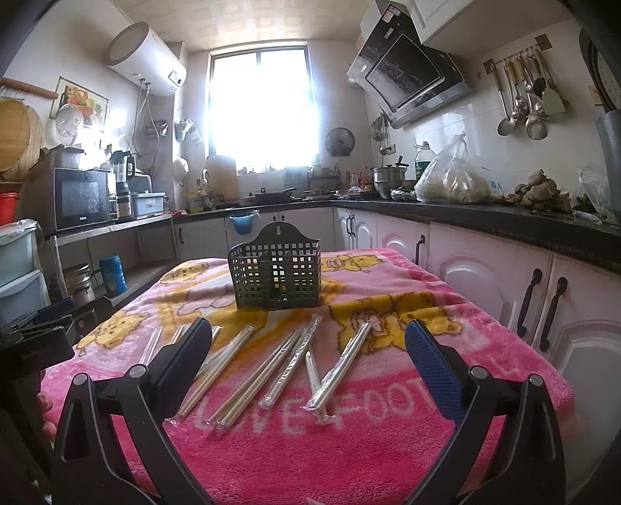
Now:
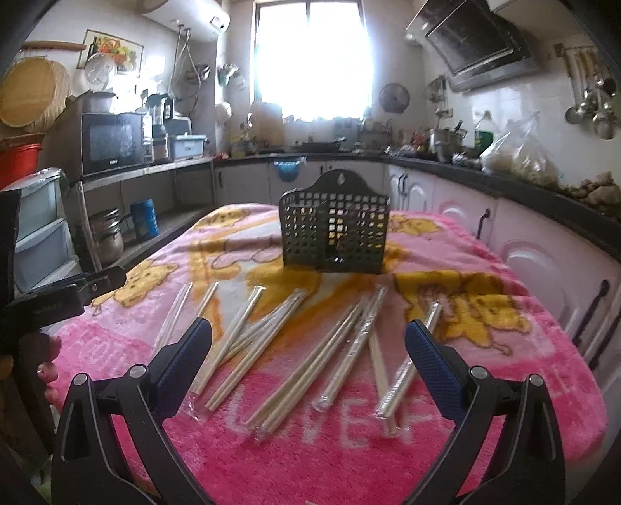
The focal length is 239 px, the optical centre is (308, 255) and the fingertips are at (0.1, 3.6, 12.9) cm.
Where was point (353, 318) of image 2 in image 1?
[292, 342]
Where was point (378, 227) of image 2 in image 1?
[310, 268]
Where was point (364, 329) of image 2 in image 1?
[301, 348]
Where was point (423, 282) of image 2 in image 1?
[356, 308]
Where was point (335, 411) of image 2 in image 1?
[278, 409]
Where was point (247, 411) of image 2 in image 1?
[210, 413]
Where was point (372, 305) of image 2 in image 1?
[308, 331]
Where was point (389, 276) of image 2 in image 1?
[326, 307]
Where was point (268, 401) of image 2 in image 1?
[224, 404]
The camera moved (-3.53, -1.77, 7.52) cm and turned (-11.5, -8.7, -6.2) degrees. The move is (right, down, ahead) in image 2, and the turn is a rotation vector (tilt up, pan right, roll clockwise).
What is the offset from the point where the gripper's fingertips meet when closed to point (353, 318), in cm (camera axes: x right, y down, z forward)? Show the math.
Match in image 1: (292, 342)
Lens distortion: too large to triangulate
Depth by eye ≈ 27.7 cm
Right of the camera ≈ 5.3 cm
Down from the camera ≈ 7.6 cm
From the fingertips = (right, down, depth) - fingertips = (5.3, 7.6, 27.7) - (0.1, 3.6, 12.9) = (5.2, 4.0, 14.8) cm
If I closed now, would that point be between the fingertips? no
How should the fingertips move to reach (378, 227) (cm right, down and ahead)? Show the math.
Match in image 1: (310, 268)
Lens distortion: too large to triangulate
Depth by eye ≈ 34.8 cm
Right of the camera ≈ 10.6 cm
Down from the camera ≈ -4.3 cm
From the fingertips = (right, down, depth) - fingertips = (10.6, -4.3, 34.8) - (0.1, 3.6, 12.9) = (10.5, -7.9, 21.9) cm
If I closed now, would that point be between the fingertips? no
